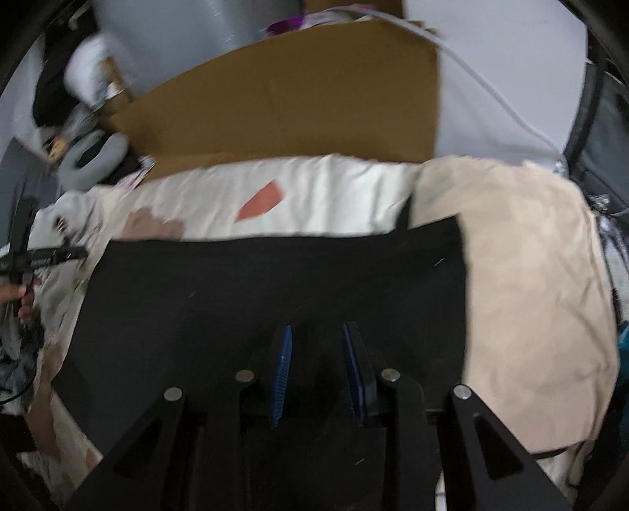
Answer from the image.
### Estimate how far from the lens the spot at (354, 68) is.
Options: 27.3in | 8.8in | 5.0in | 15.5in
8.8in

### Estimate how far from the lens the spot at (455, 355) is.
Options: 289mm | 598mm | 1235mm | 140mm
140mm

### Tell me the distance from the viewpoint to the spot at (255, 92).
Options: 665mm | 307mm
307mm

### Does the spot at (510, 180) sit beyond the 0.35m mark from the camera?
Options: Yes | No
No

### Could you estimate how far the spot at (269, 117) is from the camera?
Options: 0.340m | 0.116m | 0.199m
0.340m

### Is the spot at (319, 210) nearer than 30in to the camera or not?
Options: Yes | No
Yes

